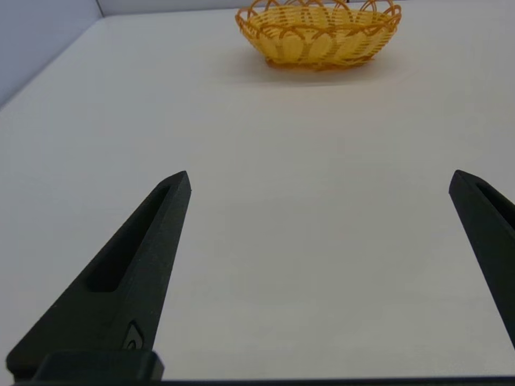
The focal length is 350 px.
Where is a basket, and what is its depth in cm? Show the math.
Position in the image: (308, 34)
Endpoints: (243, 34), (393, 34)
Size in the image = 393 - 243 = 150 px
Physical size ≈ 16.1 cm
Distance = focal length * physical size / size in the image = 350 * 16.1 / 150 = 37.6 cm
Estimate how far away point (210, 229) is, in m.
0.238
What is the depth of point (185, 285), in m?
0.208
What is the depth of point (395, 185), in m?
0.260
